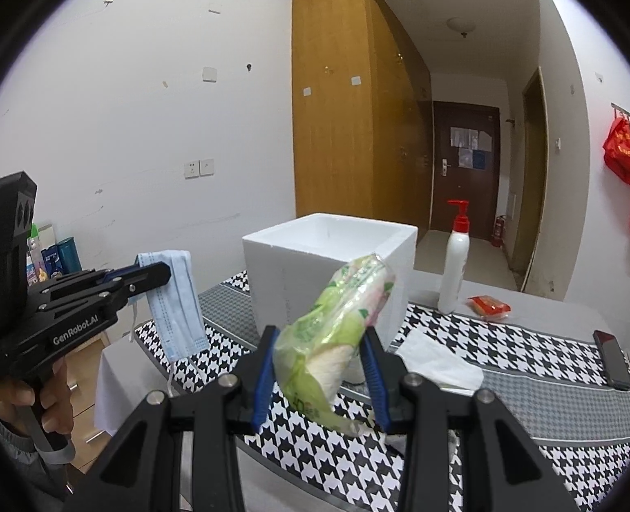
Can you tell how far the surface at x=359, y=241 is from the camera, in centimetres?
38.9 cm.

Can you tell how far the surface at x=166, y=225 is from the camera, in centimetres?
101.9 cm.

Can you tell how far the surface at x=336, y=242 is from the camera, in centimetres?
41.2 cm.

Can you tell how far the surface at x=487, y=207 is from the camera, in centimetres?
300.2 cm.

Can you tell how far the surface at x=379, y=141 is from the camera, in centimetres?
141.8 cm.

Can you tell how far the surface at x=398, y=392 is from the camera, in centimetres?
7.1 cm.

